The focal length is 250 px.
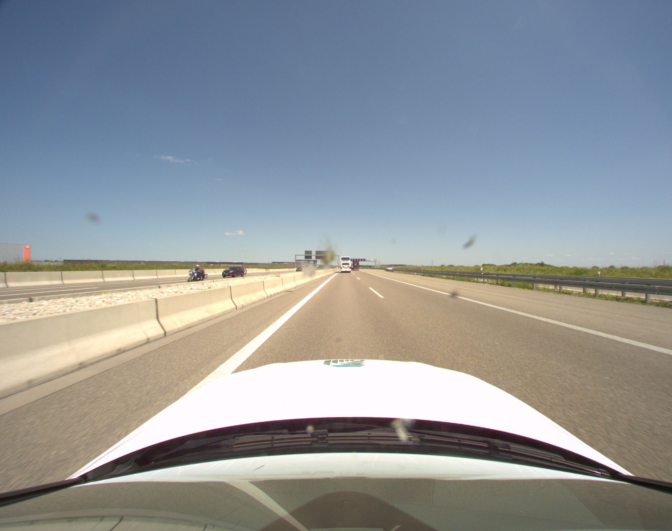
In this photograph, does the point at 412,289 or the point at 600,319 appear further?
the point at 412,289

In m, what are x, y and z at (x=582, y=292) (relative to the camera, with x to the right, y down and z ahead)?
(12.61, 1.48, 13.13)

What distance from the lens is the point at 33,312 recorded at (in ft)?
14.0

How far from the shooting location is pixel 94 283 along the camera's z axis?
24305 mm

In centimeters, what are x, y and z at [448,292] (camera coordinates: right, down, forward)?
(603, 157, 1408)

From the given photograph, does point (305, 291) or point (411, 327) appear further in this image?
point (305, 291)

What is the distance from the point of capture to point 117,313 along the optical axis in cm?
466

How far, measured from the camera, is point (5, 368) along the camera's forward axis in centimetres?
311

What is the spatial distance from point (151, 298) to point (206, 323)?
4.84ft

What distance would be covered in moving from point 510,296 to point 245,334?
11.9m

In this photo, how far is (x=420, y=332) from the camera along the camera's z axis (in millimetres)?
5712

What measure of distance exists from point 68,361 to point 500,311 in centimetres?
1014

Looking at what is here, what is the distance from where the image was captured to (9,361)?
3185 mm

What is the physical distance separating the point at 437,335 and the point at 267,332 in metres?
3.86

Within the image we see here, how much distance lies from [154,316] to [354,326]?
4.56 m

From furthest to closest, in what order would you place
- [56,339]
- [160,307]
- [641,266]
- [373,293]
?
[641,266] > [373,293] > [160,307] > [56,339]

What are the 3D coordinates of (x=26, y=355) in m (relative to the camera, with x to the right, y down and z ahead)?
(-4.19, 1.20, 3.35)

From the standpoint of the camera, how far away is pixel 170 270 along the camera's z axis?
35247 millimetres

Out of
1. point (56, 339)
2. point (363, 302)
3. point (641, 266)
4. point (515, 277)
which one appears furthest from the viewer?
point (641, 266)

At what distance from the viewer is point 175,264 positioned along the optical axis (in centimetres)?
4169

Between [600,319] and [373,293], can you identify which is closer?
[600,319]

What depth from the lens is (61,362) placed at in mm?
3639

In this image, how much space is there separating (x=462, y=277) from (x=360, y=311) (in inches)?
878
